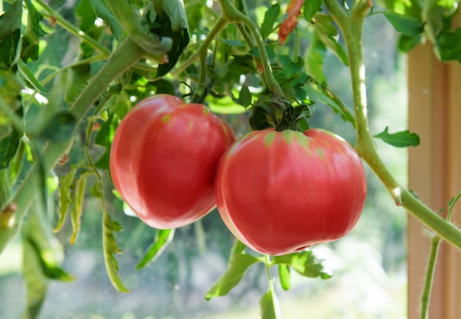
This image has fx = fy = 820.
1. Estimate depth: the ripe tomato located at <289, 189>.
~46.3 centimeters
2. Estimate depth: the tomato calyx located at <279, 114>.
~50.2 centimeters
3. Estimate depth: the tomato leaf located at <111, 251>.
~60.0 centimeters
4. Jaw opening for the ripe tomato located at <289, 189>?
~8.7 centimeters
5. How long is the tomato leaf located at <111, 251> from one end to the other?
~6.0 centimeters
6. Give me the width of the tomato leaf located at <111, 251>, please.
~1.2 centimeters
